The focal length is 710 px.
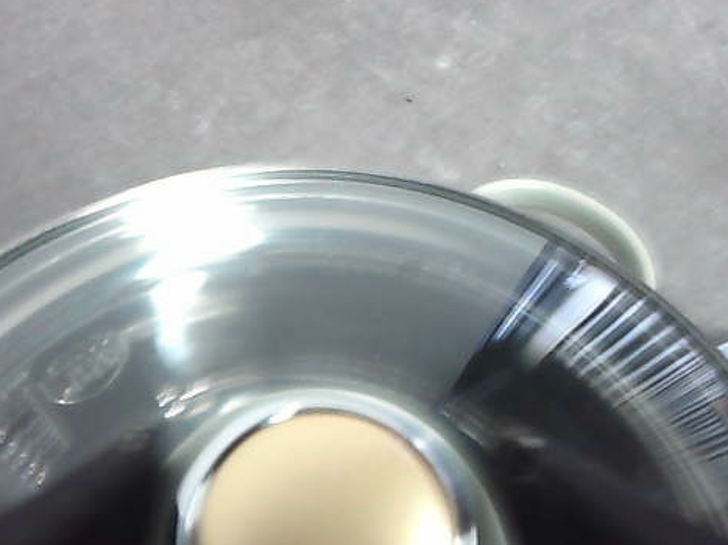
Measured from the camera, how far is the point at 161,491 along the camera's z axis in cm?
12.0

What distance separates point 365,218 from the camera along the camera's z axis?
20.8 cm

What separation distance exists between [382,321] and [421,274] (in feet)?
0.059

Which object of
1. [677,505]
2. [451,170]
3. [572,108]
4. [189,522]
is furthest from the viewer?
[572,108]

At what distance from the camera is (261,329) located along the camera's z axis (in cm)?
20.5

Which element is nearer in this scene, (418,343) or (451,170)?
(418,343)

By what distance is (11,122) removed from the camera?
0.399 m

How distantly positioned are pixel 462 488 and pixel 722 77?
1.392 ft

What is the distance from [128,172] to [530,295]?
0.848 feet

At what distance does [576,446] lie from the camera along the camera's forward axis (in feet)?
0.667

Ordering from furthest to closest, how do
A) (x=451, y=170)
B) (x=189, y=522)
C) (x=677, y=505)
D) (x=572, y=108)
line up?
(x=572, y=108), (x=451, y=170), (x=677, y=505), (x=189, y=522)

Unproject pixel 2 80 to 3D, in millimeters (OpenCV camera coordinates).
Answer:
(-214, -114, 417)

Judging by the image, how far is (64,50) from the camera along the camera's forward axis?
433mm

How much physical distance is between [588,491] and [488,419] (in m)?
0.110

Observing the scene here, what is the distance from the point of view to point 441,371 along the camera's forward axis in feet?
0.689

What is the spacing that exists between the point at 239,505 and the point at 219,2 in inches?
16.55

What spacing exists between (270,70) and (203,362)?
0.910ft

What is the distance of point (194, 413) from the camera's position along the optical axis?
0.194m

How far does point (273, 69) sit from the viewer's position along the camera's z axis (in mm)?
435

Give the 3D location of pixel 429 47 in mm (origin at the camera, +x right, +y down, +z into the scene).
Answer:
(41, -141, 455)

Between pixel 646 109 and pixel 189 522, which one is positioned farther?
pixel 646 109

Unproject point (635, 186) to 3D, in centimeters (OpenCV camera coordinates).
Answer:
(15.0, -4.8, 40.4)
